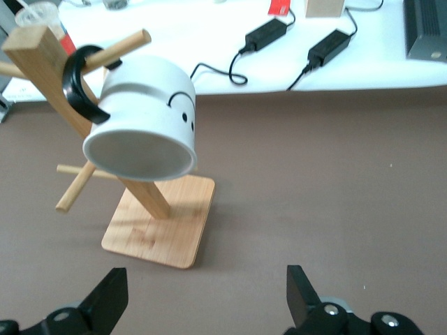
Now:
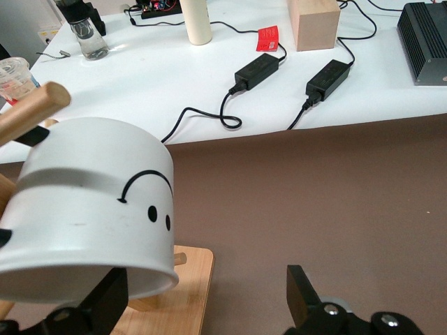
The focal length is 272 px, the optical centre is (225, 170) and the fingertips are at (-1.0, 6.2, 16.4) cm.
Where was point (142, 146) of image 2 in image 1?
[179, 77]
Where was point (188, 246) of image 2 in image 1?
[195, 175]
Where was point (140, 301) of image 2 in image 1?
[158, 206]
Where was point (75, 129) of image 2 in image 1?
[140, 61]
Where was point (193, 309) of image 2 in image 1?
[196, 220]
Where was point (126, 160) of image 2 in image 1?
[170, 83]
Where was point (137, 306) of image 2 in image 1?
[154, 213]
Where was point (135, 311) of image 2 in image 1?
[152, 218]
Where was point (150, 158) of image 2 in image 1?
[184, 85]
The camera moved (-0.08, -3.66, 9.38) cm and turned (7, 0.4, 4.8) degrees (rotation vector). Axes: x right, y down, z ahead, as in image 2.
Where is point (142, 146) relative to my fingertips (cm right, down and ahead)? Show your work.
Match in image 1: (179, 77)
Lens distortion: small
Corrected for the turn = (179, 77) rotated by (-7, -0.4, -4.8) degrees = (173, 117)
Parallax in x = 173 - 142 = 31 px
Pixels from centre = 173 - 225 = -52 px
Depth = (focal length · move right - pixels from centre · move ahead) / parallax = (272 · (-0.08) - (-52) · 9.38) / 31 = (-21.76 - (-487.76)) / 31 = 466 / 31 = 15.0 cm
Right of the camera = (x - centre x) · depth / focal length = (142 - 225) · 15.0 / 272 = -4.6 cm
Down from the camera = (y - centre y) · depth / focal length = (146 - 170) · 15.0 / 272 = -1.3 cm
From the fingertips = (right, down, depth) - fingertips = (-4.6, -1.3, 15.0) - (-1.0, 6.2, 16.4) = (-3.6, -7.5, -1.4) cm
Would closing now pinch that exact spot? no
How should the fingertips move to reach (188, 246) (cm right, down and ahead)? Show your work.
Match in image 1: (195, 175)
Lens distortion: small
Corrected for the turn = (195, 175) rotated by (-7, -0.4, -4.8) degrees = (195, 211)
Parallax in y = 211 - 246 = -35 px
Pixels from centre = 211 - 170 = 41 px
Depth = (focal length · move down - pixels from centre · move ahead) / parallax = (272 · (-3.66) - 41 · 9.38) / (-35) = (-995.52 - 384.58) / (-35) = -1380.1 / (-35) = 39.4 cm
Right of the camera = (x - centre x) · depth / focal length = (188 - 225) · 39.4 / 272 = -5.4 cm
Down from the camera = (y - centre y) · depth / focal length = (246 - 170) · 39.4 / 272 = 11.0 cm
From the fingertips = (right, down, depth) - fingertips = (-5.4, 11.0, 39.4) - (-1.0, 6.2, 16.4) = (-4.4, 4.8, 23.0) cm
Would closing now pinch that exact spot? no
